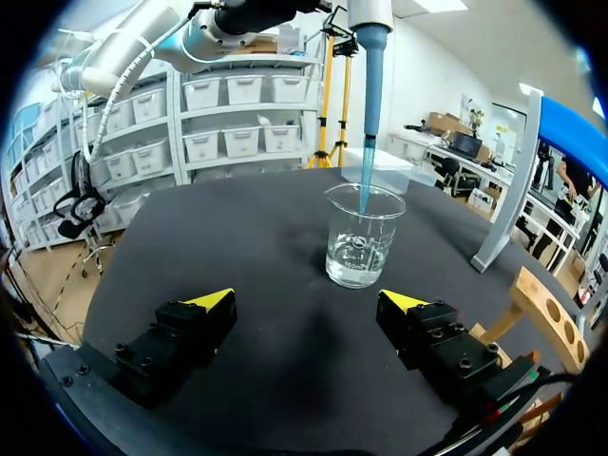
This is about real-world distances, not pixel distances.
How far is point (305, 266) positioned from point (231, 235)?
0.349 feet

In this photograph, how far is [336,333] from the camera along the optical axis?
0.138 metres

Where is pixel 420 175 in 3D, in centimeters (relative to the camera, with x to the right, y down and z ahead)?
(26.6, -11.1, 41.3)

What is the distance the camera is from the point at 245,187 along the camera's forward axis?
37.6cm

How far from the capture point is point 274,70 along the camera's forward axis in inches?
59.30

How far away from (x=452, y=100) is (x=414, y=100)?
122.8 cm

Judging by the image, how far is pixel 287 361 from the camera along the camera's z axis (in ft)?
0.385

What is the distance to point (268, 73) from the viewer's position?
4.937ft

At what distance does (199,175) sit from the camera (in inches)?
62.69

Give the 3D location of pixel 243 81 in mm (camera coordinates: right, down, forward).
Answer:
(-470, -1031, 1150)

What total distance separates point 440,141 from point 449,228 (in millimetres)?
1982

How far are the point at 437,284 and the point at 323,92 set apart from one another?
61.85 inches

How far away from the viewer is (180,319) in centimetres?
6.0

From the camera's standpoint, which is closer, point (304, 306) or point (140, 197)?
point (304, 306)

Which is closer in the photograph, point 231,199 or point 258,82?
point 231,199

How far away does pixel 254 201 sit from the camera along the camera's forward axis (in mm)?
324

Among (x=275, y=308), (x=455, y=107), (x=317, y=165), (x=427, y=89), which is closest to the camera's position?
(x=275, y=308)
